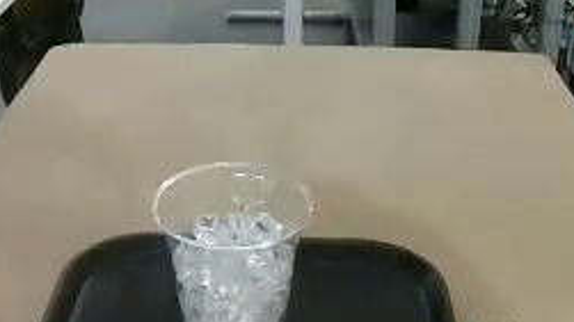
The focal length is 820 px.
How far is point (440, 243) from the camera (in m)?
0.619
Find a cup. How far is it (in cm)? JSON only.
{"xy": [234, 220], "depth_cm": 50.1}
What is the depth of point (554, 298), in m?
0.557
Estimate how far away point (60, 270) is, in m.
0.584
